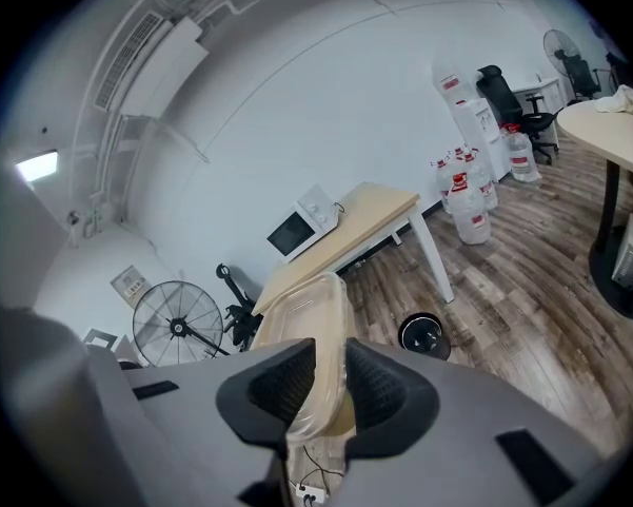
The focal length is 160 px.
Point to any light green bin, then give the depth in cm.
Not in frame.
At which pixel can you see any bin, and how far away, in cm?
<421, 334>, 81 centimeters
